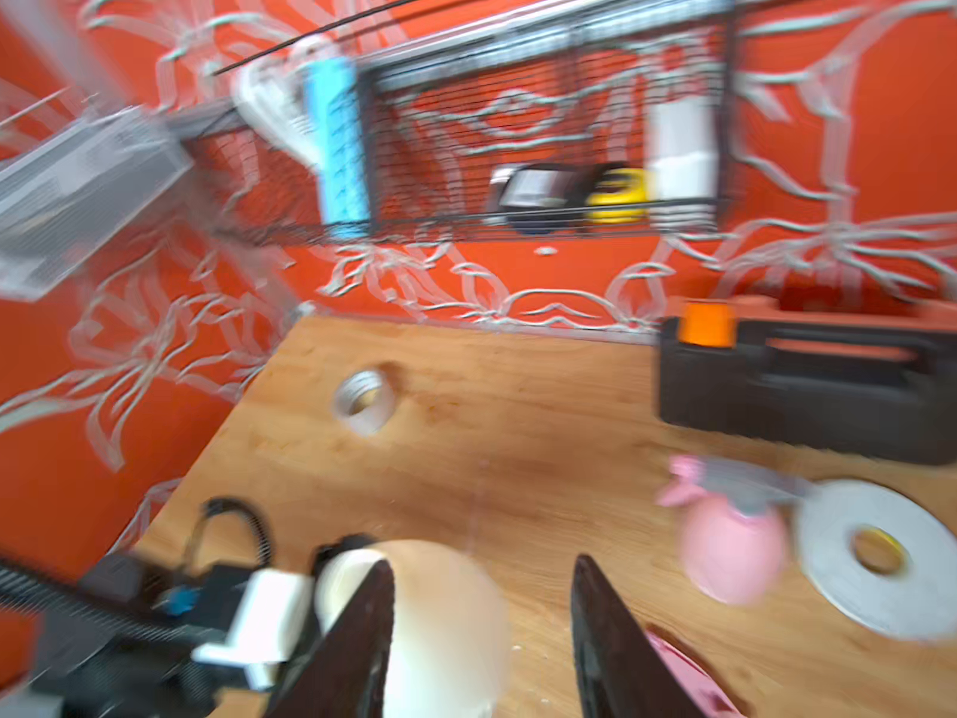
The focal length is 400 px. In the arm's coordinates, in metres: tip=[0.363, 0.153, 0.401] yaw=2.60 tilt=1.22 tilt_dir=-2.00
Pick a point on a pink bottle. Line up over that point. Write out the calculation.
Pink bottle: at (734, 539)
Going straight down, the gripper lands at: (610, 699)
Gap right in the image: about 0.122 m
Gap up in the image: about 0.085 m
Image right, in the arm's axes = (cos(yaw), sin(yaw)) = (cos(2.60), sin(2.60)) = (-0.857, 0.516)
Image up, in the arm's axes = (-sin(yaw), cos(yaw)) = (-0.516, -0.857)
Move = gap right * image right + gap up * image up = 0.122 * (-0.857, 0.516) + 0.085 * (-0.516, -0.857) = (-0.148, -0.010) m
Target = tip + move = (0.363, 0.153) + (-0.148, -0.010) = (0.215, 0.143) m
Distance to move = sqrt((-0.148)^2 + (-0.010)^2) = 0.148 m
Lined up to begin with (within 0.02 m)? 0.148 >= 0.02, so no
